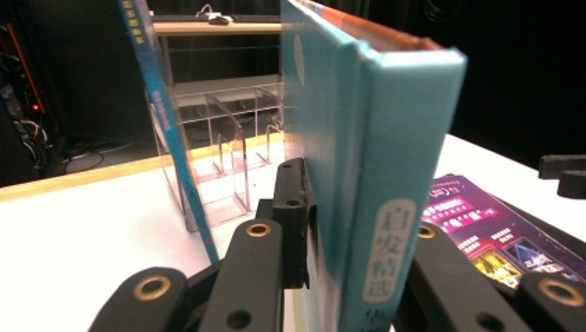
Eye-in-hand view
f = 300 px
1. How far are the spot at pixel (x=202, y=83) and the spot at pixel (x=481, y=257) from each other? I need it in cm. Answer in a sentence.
The Euclidean distance from the spot at pixel (x=202, y=83) to the spot at pixel (x=481, y=257) measures 190 centimeters.
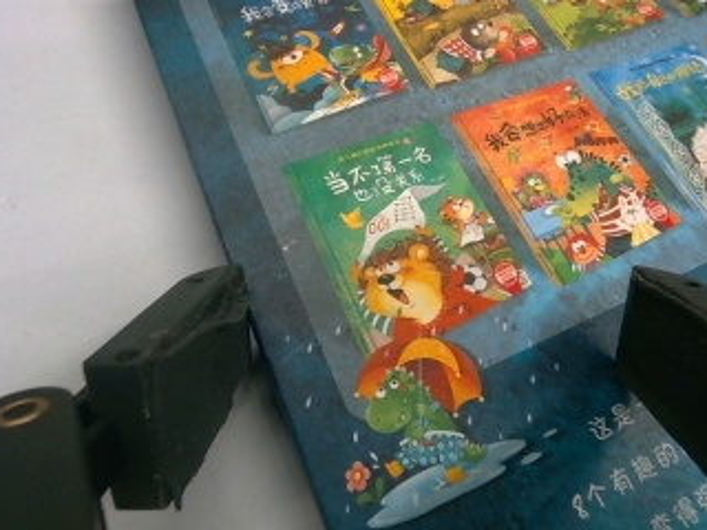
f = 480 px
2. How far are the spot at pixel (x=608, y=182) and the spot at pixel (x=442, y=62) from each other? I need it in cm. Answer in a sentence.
The Euclidean distance from the spot at pixel (x=608, y=182) to the spot at pixel (x=442, y=62) measures 6 centimeters.
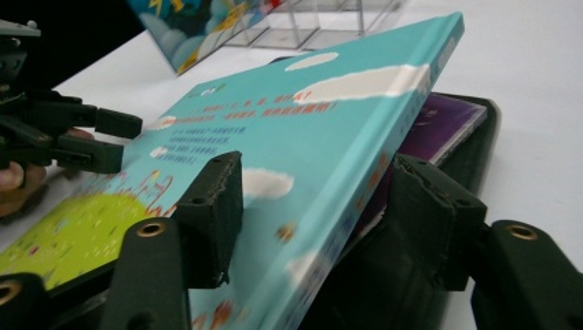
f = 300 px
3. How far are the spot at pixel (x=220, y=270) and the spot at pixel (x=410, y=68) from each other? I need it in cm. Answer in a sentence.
The Euclidean distance from the spot at pixel (x=220, y=270) to the spot at pixel (x=410, y=68) measures 11 centimeters.
